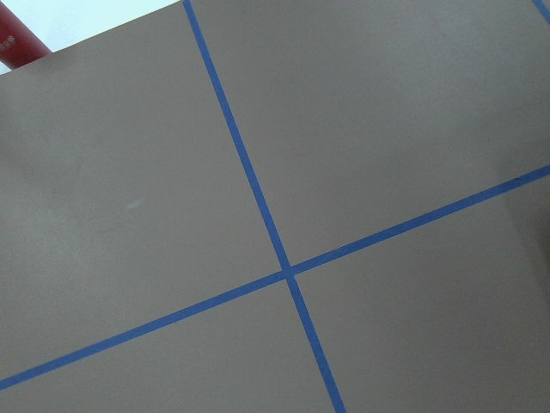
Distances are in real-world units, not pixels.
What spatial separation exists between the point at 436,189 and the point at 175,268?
0.307 m

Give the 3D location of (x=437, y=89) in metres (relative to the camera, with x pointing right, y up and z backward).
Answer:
(0.194, 0.142, -0.474)

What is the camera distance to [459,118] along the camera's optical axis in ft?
1.514

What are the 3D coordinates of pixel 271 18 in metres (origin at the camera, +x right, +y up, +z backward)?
(-0.005, 0.251, -0.528)

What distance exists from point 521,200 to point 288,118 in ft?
0.903

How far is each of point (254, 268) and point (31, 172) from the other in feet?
1.049

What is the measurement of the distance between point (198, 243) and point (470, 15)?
1.429 ft

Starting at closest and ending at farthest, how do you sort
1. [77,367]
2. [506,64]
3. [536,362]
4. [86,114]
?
[536,362], [77,367], [506,64], [86,114]

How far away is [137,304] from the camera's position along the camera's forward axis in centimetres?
45.1

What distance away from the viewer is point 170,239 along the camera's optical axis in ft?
1.529

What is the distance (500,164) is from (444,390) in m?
0.247

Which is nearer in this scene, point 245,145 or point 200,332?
point 200,332

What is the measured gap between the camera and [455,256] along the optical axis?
0.423 m

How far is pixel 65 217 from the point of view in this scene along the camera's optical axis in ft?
1.606

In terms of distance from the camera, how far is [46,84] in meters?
0.545

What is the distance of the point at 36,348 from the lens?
45.1 cm

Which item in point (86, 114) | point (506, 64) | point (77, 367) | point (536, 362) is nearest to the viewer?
point (536, 362)

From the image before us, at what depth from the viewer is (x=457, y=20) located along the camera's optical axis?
494 millimetres

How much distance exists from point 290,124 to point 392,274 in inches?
8.35

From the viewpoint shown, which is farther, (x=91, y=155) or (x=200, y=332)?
(x=91, y=155)

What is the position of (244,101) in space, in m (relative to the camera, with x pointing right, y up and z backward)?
(-0.038, 0.133, -0.501)

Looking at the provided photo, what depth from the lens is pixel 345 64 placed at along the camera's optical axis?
0.497 metres

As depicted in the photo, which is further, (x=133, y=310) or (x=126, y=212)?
(x=126, y=212)
